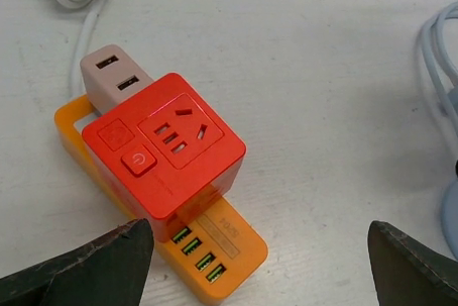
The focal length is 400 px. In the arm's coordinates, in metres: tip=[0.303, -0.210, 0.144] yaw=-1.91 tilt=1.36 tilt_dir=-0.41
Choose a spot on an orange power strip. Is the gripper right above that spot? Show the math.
Orange power strip: at (218, 249)
Going straight down, the gripper lands at: (214, 284)
Gap right in the image: about 0.001 m
Gap up in the image: about 0.022 m
Image right, in the arm's axes = (cos(yaw), sin(yaw)) = (cos(-1.91), sin(-1.91)) = (-0.333, -0.943)
Image up, in the arm's axes = (-sin(yaw), cos(yaw)) = (0.943, -0.333)
Move = gap right * image right + gap up * image up = 0.001 * (-0.333, -0.943) + 0.022 * (0.943, -0.333) = (0.020, -0.008) m
Target = tip + move = (0.303, -0.210) + (0.020, -0.008) = (0.323, -0.218) m
Distance to move = sqrt(0.020^2 + (-0.008)^2) = 0.022 m
Lined up (within 0.02 m)? 0.022 >= 0.02, so no
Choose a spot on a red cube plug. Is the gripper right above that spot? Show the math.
Red cube plug: at (162, 148)
Going straight down, the gripper lands at: (214, 284)
Gap right in the image: about -0.039 m
Gap up in the image: about 0.049 m
Image right, in the arm's axes = (cos(yaw), sin(yaw)) = (cos(-1.91), sin(-1.91)) = (-0.333, -0.943)
Image up, in the arm's axes = (-sin(yaw), cos(yaw)) = (0.943, -0.333)
Move = gap right * image right + gap up * image up = -0.039 * (-0.333, -0.943) + 0.049 * (0.943, -0.333) = (0.059, 0.020) m
Target = tip + move = (0.303, -0.210) + (0.059, 0.020) = (0.362, -0.190) m
Distance to move = sqrt(0.059^2 + 0.020^2) = 0.062 m
Lined up (within 0.02 m)? 0.062 >= 0.02, so no
